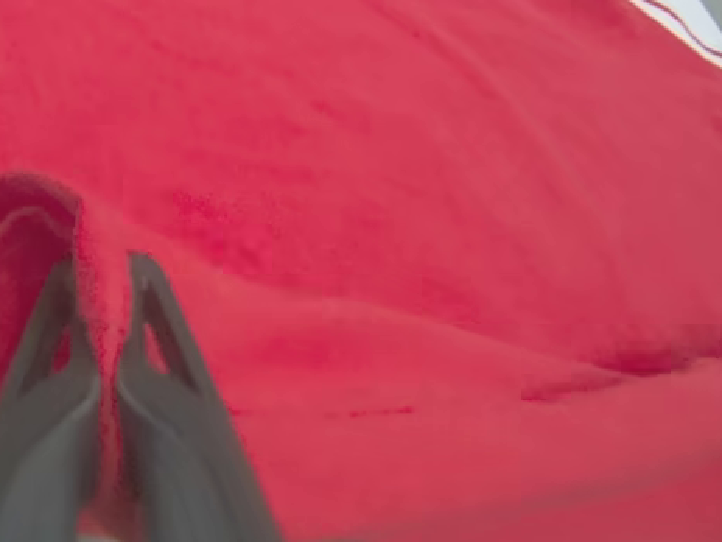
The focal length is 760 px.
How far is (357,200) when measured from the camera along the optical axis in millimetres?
217

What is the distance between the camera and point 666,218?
32.0cm

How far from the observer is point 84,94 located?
17.1cm

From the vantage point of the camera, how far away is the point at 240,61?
0.209m

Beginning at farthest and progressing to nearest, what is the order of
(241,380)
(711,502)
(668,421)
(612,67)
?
1. (612,67)
2. (711,502)
3. (668,421)
4. (241,380)

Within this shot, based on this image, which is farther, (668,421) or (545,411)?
(668,421)

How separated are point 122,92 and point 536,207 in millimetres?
143

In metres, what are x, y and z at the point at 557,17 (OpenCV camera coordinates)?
(0.077, -0.103, 0.335)

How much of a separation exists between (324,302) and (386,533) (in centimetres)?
5.3

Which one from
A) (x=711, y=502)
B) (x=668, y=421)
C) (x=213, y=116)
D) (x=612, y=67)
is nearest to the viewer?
(x=213, y=116)

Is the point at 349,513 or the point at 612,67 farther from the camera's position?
the point at 612,67

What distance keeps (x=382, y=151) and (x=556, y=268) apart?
0.223 feet

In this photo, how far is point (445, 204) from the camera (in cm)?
24.0

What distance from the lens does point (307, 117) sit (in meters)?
0.217

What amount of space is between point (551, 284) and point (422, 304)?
0.056 meters

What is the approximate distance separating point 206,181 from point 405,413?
7.1 cm

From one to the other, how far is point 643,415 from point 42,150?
17.8 centimetres

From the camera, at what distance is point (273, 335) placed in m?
0.173

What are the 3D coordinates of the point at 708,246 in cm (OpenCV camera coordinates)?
(12.5, -1.0, 33.1)

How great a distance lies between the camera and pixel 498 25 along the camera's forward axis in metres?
0.299

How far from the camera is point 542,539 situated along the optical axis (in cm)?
22.3

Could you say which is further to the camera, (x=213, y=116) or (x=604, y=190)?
(x=604, y=190)

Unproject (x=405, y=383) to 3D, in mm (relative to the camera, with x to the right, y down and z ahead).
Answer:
(10, 26, 195)
